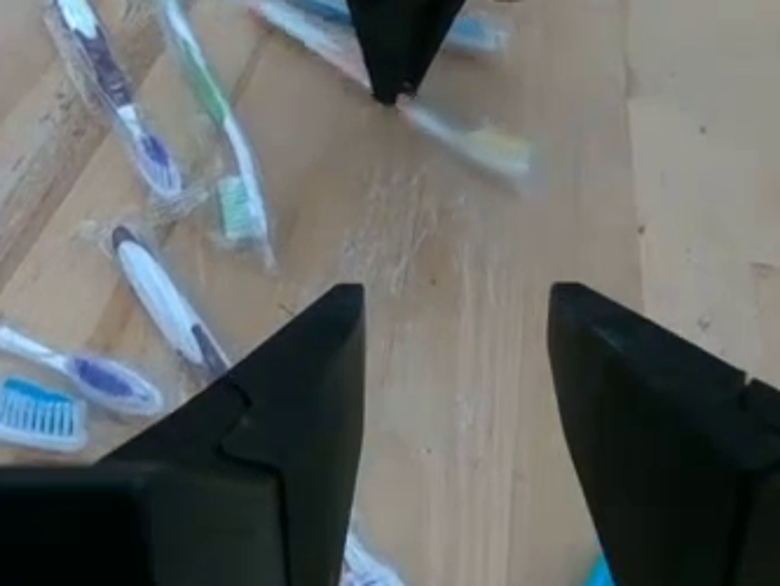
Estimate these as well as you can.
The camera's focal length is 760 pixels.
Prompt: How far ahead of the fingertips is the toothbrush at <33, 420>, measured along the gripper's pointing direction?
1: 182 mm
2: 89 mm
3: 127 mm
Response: 2

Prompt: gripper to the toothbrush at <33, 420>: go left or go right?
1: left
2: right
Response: 1

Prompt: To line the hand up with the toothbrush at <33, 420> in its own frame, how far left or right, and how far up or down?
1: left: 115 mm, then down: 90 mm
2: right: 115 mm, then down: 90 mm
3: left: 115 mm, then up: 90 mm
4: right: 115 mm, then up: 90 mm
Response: 1

